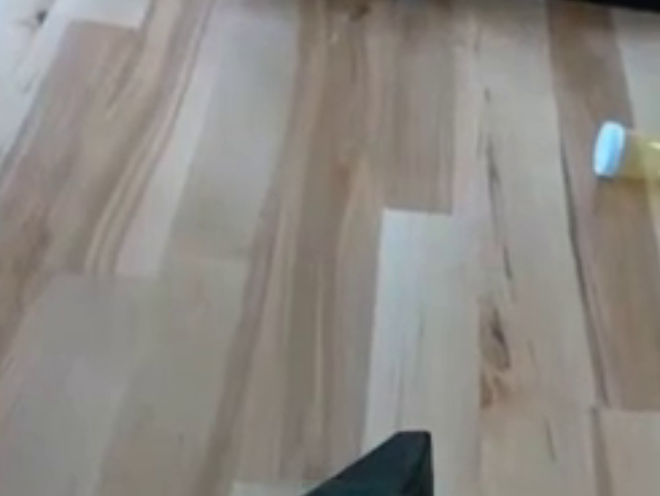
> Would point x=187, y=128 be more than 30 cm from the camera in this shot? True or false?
True.
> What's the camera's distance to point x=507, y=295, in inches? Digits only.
14.6
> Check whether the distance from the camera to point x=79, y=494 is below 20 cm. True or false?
False.
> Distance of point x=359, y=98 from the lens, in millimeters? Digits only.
458
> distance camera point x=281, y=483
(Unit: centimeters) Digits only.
30.9
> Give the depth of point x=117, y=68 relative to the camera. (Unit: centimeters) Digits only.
46.4
